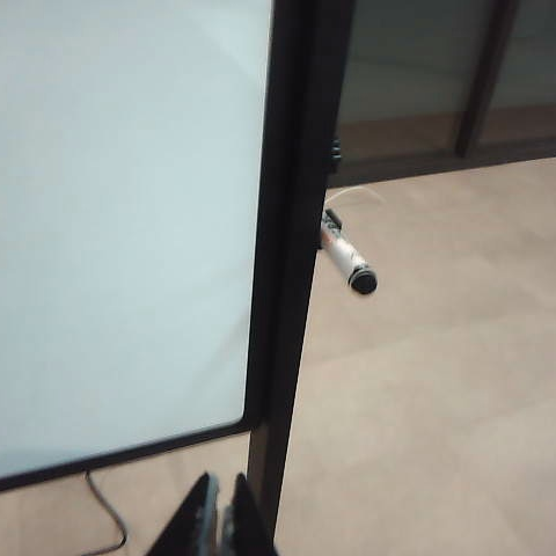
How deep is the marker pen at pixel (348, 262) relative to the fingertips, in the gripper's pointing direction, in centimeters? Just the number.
20.1
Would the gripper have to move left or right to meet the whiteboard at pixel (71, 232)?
left
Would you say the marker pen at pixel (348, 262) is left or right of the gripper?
right
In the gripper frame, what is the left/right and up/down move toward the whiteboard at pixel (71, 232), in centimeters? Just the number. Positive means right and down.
(-10.2, +4.5)
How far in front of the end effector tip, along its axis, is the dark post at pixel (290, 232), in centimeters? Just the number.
22.1
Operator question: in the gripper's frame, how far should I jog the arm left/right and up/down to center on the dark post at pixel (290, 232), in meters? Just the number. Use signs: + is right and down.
(+0.015, +0.060)
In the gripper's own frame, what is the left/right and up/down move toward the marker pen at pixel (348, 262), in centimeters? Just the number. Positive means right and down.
(+4.8, +6.9)
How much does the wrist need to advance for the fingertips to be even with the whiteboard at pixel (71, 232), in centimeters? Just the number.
18.8
